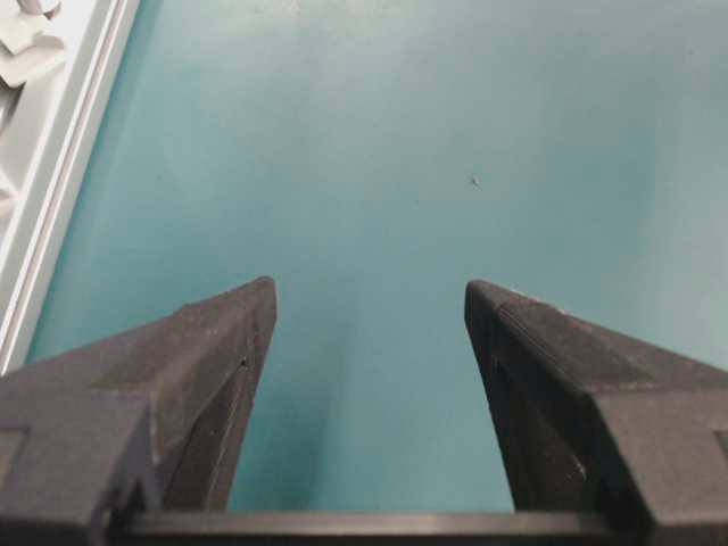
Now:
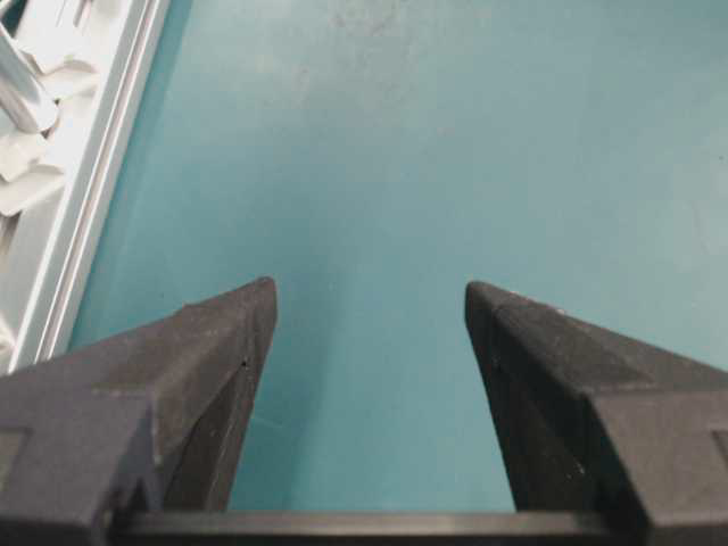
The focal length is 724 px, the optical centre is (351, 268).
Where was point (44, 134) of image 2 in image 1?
[47, 18]
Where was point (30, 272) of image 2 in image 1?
[33, 135]
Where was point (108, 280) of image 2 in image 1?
[108, 167]
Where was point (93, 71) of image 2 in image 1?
out of view
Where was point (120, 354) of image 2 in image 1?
on the gripper
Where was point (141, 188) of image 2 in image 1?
[139, 85]
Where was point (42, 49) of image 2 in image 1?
out of view
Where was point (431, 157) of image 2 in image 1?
[414, 55]
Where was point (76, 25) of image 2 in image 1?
out of view
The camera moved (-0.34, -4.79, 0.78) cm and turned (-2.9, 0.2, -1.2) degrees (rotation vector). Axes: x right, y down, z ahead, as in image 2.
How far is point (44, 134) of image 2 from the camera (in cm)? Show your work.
Match in image 1: (47, 18)
Lens distortion: small
Without the rotation = (47, 18) rotated by (2.9, -0.2, 1.2) degrees = (44, -31)
Shift in y = -31 - 134 = -165 px
Pixels from centre = -31 - 268 = -299 px
Depth = (focal length * move down - pixels from centre * move ahead) / shift = (724 * (-4.79) - (-299) * 0.78) / (-165) = (-3467.96 - (-233.22)) / (-165) = -3234.74 / (-165) = 19.6 cm
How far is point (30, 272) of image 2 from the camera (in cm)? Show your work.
Match in image 1: (33, 135)
Lens distortion: small
Without the rotation = (33, 135) rotated by (2.9, -0.2, 1.2) degrees = (30, 90)
Shift in y = 90 - 272 = -182 px
Pixels from centre = 90 - 268 = -178 px
Depth = (focal length * move down - pixels from centre * move ahead) / shift = (724 * (-4.79) - (-178) * 0.78) / (-182) = (-3467.96 - (-138.84)) / (-182) = -3329.12 / (-182) = 18.3 cm
